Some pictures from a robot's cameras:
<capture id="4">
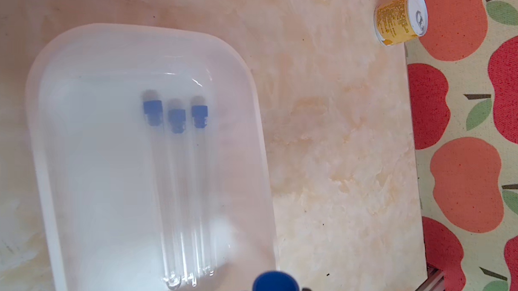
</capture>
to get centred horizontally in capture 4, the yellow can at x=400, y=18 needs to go left.
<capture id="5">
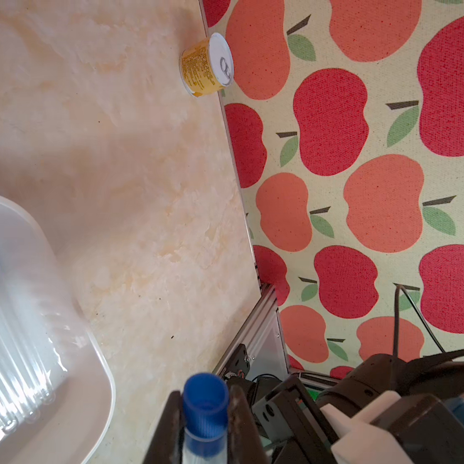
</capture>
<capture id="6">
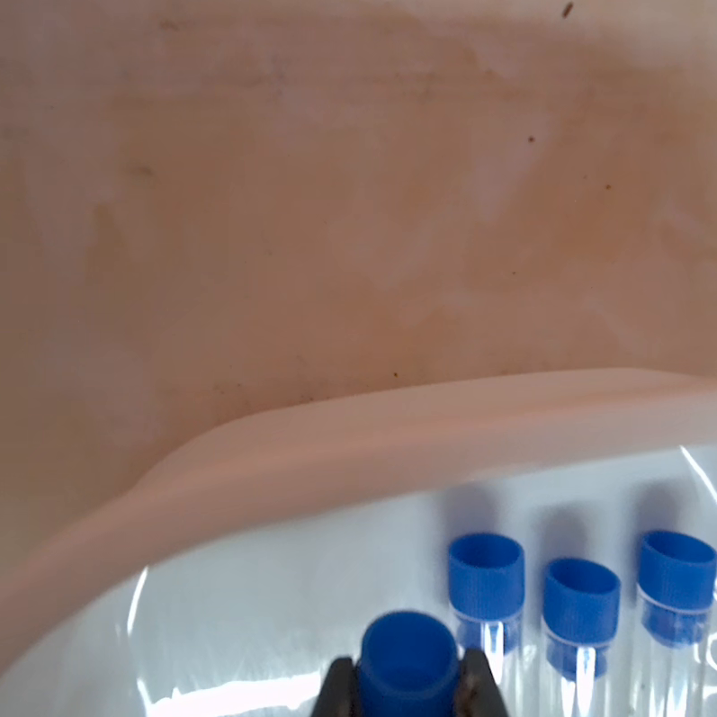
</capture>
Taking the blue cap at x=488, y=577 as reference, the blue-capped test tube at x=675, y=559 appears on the right side in the photo.
